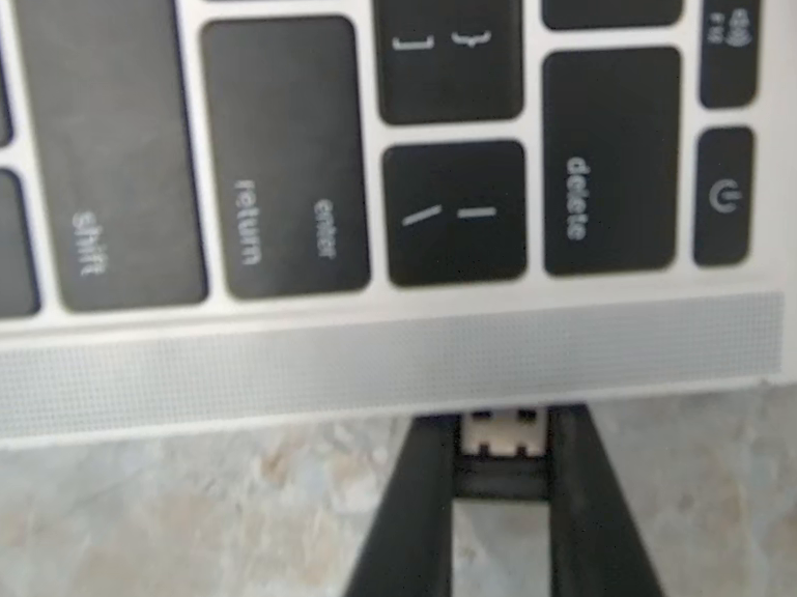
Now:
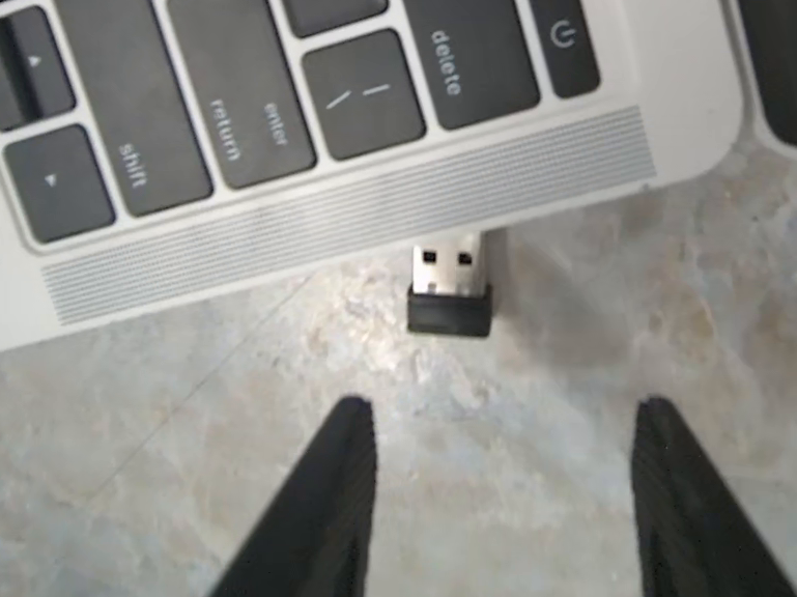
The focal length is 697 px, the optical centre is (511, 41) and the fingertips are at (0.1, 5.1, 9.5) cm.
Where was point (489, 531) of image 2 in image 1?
out of view
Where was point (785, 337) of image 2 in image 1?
out of view
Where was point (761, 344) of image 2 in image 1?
[784, 536]
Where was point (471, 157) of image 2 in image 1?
[572, 315]
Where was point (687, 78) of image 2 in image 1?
out of view
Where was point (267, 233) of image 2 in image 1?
[274, 366]
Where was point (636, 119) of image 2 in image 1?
[777, 308]
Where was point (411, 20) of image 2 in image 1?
[547, 137]
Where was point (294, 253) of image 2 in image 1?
[307, 397]
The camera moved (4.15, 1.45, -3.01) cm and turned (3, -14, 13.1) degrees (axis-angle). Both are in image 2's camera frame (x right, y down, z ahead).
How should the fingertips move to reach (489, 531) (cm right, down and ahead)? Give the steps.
In image 1: out of view, so can't triangulate
Estimated depth ≈ 13.3 cm
Right of the camera ≈ -0.4 cm
Down from the camera ≈ 8.7 cm
Offset = (right, down, depth) − fingertips = (-0.4, 8.7, 13.3) − (0.1, 5.1, 9.5) = (-0.5, 3.6, 3.8) cm
Between the fingers? no
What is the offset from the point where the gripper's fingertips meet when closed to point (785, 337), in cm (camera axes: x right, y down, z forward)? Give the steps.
In image 1: out of view, so can't triangulate
Estimated depth ≈ 12.1 cm
Right of the camera ≈ 4.8 cm
Down from the camera ≈ 4.8 cm
Offset = (right, down, depth) − fingertips = (4.8, 4.8, 12.1) − (0.1, 5.1, 9.5) = (4.7, -0.3, 2.6) cm
Between the fingers? no
